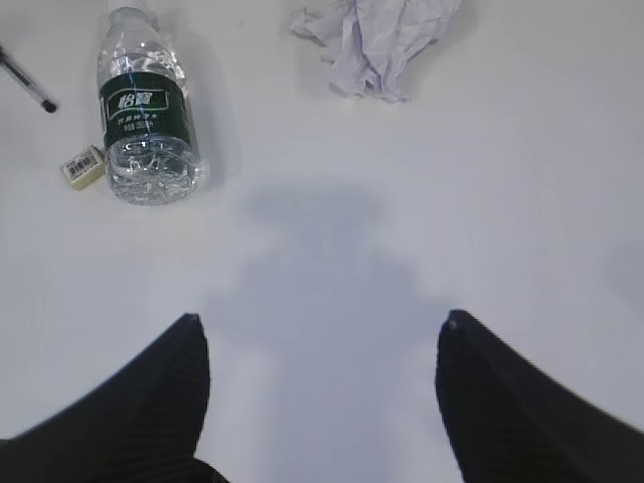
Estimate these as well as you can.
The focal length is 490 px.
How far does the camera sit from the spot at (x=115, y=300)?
364 mm

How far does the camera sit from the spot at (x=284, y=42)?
415 mm

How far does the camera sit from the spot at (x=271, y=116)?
394 mm

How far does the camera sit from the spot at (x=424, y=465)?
300 mm

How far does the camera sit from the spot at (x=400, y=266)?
339 mm

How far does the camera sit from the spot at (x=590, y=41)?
372 mm

